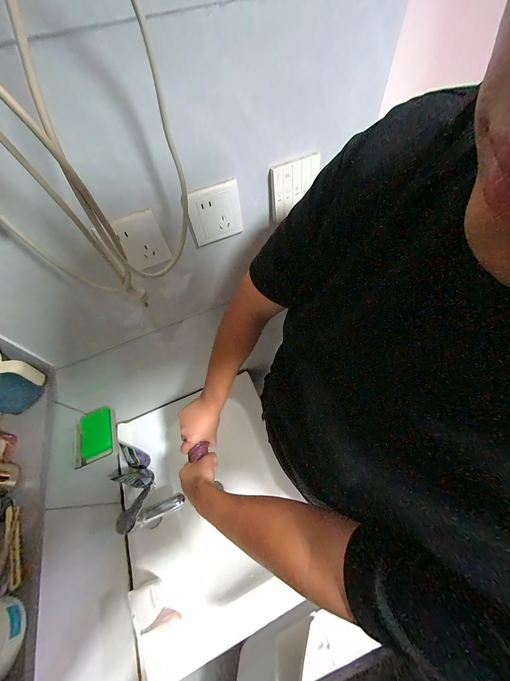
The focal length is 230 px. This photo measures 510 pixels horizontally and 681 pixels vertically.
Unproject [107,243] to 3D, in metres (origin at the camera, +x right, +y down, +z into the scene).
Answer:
(-0.166, -0.109, 0.259)

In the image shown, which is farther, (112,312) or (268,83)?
(112,312)

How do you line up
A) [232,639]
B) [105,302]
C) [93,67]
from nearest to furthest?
[93,67]
[105,302]
[232,639]

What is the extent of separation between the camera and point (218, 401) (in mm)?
535

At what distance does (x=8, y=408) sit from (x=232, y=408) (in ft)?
1.79

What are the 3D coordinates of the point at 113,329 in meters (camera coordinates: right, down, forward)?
(-0.294, -0.023, 0.479)

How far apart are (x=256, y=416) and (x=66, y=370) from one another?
21.57 inches

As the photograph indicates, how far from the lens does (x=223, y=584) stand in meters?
0.58

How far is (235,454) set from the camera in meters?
0.73

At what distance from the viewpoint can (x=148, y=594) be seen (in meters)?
0.50

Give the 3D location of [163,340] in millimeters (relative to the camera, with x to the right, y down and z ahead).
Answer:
(-228, 0, 575)

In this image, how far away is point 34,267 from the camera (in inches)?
13.18

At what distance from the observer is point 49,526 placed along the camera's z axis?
0.48 m

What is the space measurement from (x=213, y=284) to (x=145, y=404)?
49.4cm

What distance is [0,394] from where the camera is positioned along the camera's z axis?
383 millimetres

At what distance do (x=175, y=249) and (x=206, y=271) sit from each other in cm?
8.8

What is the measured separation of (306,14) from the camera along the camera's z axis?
0.27 m

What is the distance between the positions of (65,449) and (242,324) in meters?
0.54

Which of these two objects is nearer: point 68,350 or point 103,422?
point 68,350

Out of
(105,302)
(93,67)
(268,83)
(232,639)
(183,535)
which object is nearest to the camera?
(93,67)

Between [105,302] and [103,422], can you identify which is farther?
[103,422]

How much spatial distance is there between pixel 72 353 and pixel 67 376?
0.270ft

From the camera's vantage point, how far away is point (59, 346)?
452 millimetres
